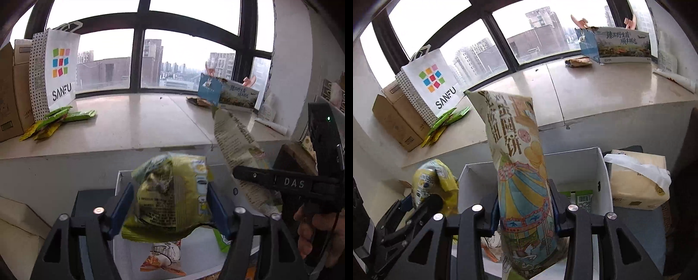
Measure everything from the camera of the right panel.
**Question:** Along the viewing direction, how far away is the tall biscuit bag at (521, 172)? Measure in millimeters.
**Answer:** 85 mm.

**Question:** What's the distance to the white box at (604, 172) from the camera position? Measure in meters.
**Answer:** 0.167 m.

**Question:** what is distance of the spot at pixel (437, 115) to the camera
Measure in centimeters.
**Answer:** 55.9 cm.

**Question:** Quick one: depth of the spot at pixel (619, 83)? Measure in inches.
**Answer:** 10.2 in.

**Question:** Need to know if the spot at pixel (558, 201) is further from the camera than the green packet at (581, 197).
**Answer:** No.

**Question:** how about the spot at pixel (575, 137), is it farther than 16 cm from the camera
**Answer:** Yes.

